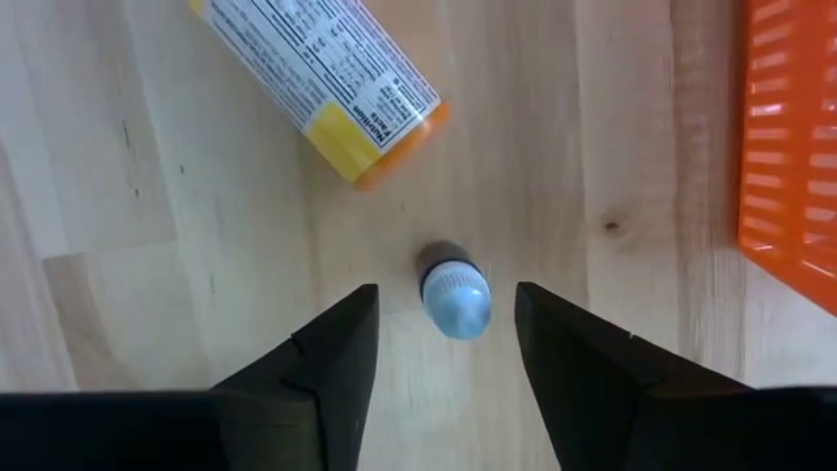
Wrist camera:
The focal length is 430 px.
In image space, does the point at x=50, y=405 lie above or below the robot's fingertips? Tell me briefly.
In the photo, the point at x=50, y=405 is below the robot's fingertips.
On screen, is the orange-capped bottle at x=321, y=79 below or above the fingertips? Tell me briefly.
The orange-capped bottle at x=321, y=79 appears above the fingertips in the image.
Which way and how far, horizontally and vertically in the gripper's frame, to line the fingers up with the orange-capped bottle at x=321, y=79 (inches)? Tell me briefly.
Move 1.3in to the left and 2.1in up.
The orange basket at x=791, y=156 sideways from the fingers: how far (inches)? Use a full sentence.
In the left-right direction, the orange basket at x=791, y=156 is displaced from the claw by 3.7in to the right.
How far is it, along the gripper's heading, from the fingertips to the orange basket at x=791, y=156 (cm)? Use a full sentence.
Moving straight along its axis, the tool tip reaches the level of the orange basket at x=791, y=156 after 2.0cm.
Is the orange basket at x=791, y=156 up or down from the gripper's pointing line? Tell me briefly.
You'd move up.
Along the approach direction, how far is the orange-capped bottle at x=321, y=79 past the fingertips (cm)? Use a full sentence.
Along the tool axis, the orange-capped bottle at x=321, y=79 sits beyond the tool tip by 0.8cm.
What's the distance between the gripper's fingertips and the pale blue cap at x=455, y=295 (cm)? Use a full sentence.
The straight-line distance between the gripper tips and the pale blue cap at x=455, y=295 is 0.4cm.
